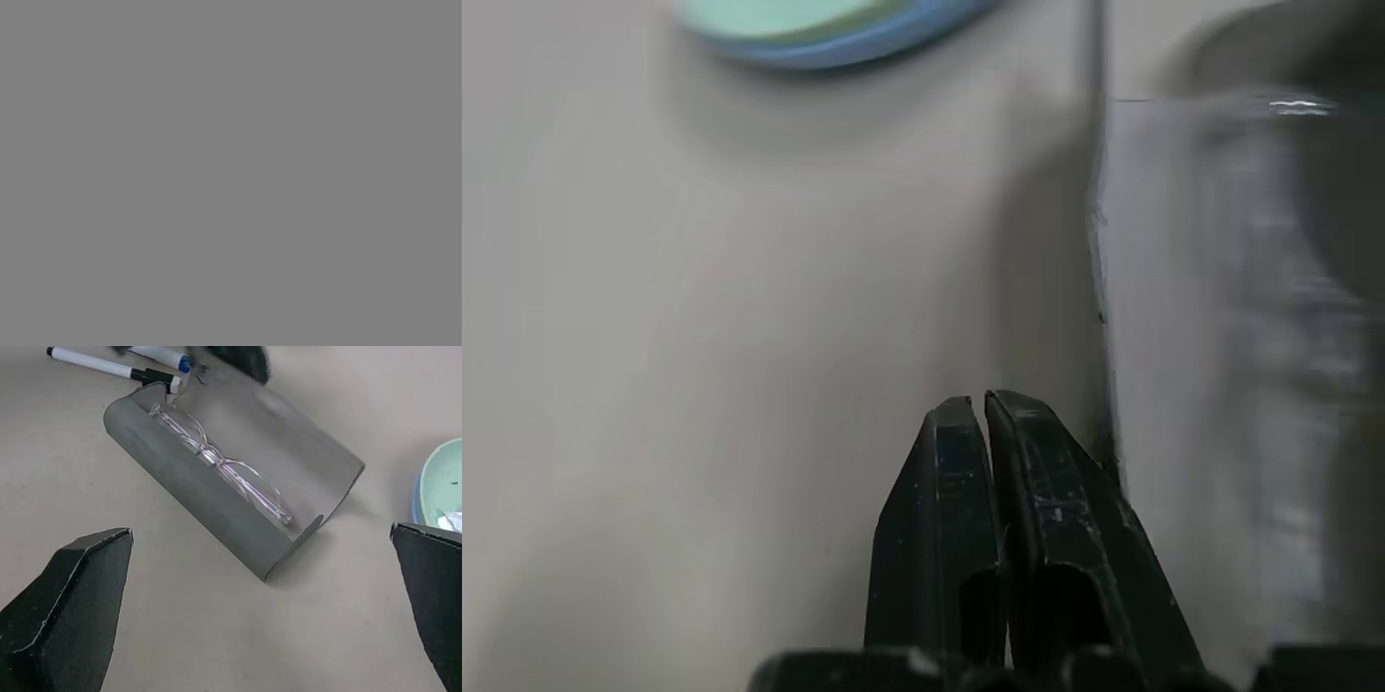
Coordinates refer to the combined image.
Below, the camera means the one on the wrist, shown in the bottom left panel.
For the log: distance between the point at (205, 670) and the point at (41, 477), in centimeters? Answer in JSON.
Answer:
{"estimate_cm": 15.2}
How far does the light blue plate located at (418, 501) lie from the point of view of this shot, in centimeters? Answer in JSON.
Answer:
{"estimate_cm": 25.6}
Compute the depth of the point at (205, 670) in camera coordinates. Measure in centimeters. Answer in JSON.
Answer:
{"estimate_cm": 20.0}
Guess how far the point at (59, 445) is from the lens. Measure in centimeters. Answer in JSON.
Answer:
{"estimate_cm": 25.5}
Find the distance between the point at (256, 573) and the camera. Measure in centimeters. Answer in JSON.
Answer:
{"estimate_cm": 23.0}
